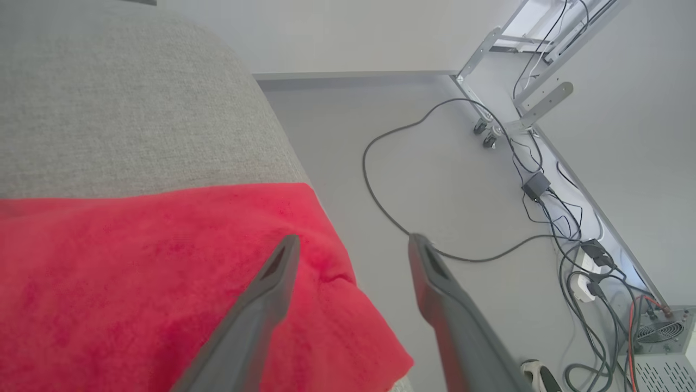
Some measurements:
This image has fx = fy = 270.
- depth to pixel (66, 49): 21 centimetres
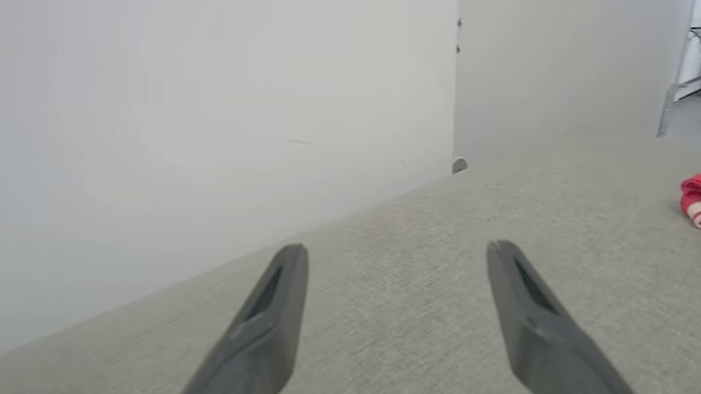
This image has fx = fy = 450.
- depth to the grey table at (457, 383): 19 centimetres
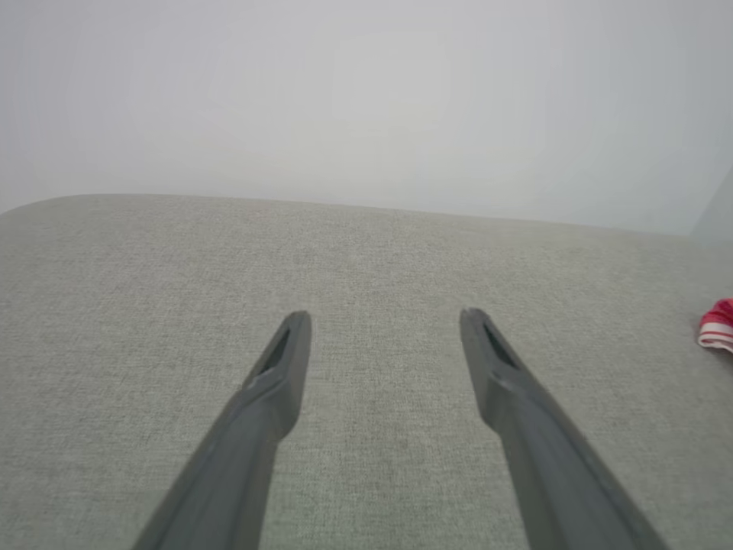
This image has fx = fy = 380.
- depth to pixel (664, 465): 19 centimetres
